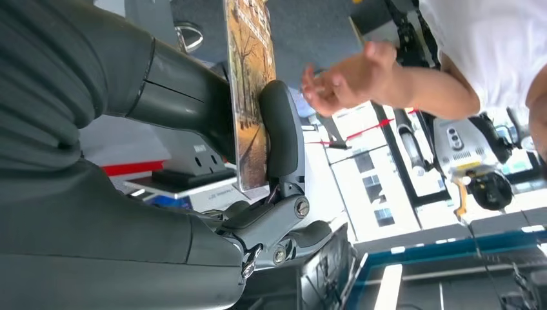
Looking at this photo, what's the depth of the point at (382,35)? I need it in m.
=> The point at (382,35) has a depth from the camera of 2.92 m.
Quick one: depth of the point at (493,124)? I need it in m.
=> The depth of the point at (493,124) is 1.55 m.
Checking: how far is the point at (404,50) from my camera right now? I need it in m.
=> Relative to the camera, the point at (404,50) sits at a depth of 1.86 m.
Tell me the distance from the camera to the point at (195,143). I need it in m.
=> Along the camera's viewing axis, the point at (195,143) is 1.24 m out.
